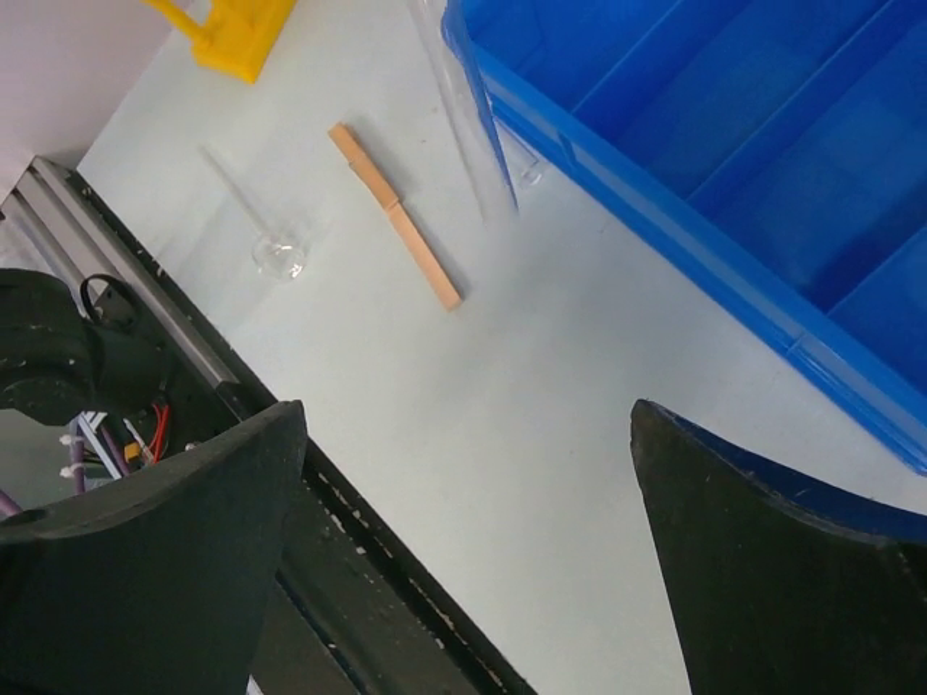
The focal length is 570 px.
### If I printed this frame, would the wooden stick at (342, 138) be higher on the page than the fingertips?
yes

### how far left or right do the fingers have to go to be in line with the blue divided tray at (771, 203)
right 171 mm

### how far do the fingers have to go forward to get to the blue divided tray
182 mm

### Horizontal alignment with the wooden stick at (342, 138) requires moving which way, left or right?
left

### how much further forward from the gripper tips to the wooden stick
310 mm

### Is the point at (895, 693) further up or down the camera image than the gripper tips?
down

